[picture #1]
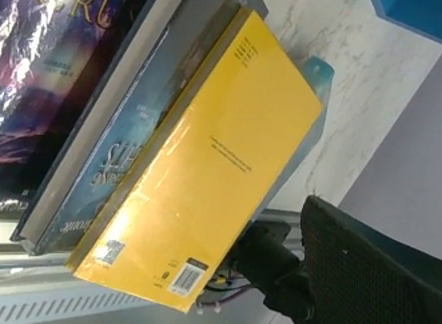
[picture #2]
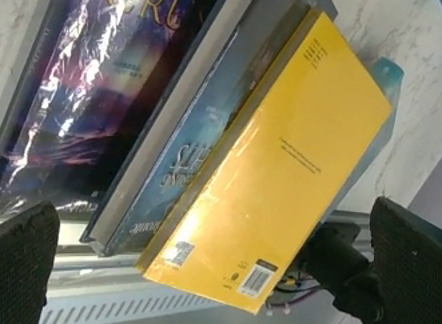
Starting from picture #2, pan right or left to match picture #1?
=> Right
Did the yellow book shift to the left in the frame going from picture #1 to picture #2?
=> No
